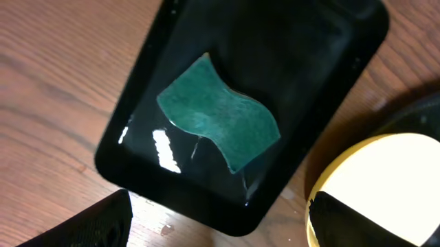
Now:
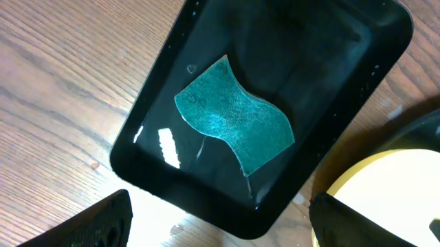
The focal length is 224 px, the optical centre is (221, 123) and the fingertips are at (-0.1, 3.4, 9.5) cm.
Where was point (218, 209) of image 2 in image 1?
[209, 208]
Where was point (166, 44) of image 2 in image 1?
[145, 43]
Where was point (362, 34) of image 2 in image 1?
[343, 28]
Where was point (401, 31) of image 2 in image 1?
[378, 23]
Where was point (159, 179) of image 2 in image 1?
[151, 180]
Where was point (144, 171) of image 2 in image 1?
[131, 173]
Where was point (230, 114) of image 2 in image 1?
[214, 111]
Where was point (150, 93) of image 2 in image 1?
[133, 93]
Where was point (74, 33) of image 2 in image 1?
[53, 35]
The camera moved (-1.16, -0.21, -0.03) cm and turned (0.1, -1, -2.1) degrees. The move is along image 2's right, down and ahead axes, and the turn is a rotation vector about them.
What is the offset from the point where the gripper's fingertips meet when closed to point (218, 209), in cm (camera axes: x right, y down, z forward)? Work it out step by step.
In image 1: (209, 208)
Lens distortion: small
With the camera's turn undone = (209, 208) rotated by (-0.1, 1, 2.1) degrees = (210, 208)
Parallax in x = 210 - 218 = -8 px, too small to triangulate
Estimated depth: about 27.0 cm
Right of the camera = (x - centre x) * depth / focal length = (218 - 221) * 27.0 / 224 = -0.4 cm
Down from the camera = (y - centre y) * depth / focal length = (209 - 123) * 27.0 / 224 = 10.4 cm
From the fingertips = (right, down, depth) - fingertips = (-0.4, 10.4, 27.0) - (-0.1, 3.4, 9.5) = (-0.3, 7.0, 17.5) cm
If I closed now, would that point be between the fingertips? no
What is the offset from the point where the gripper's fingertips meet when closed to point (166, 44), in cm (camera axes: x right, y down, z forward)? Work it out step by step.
In image 1: (145, 43)
Lens distortion: small, but the parallax is too slight for a reliable depth
Estimated depth: about 22.1 cm
Right of the camera = (x - centre x) * depth / focal length = (166 - 221) * 22.1 / 224 = -5.4 cm
Down from the camera = (y - centre y) * depth / focal length = (44 - 123) * 22.1 / 224 = -7.8 cm
From the fingertips = (right, down, depth) - fingertips = (-5.4, -7.8, 22.1) - (-0.1, 3.4, 9.5) = (-5.3, -11.2, 12.6) cm
If I closed now, would that point be between the fingertips? no
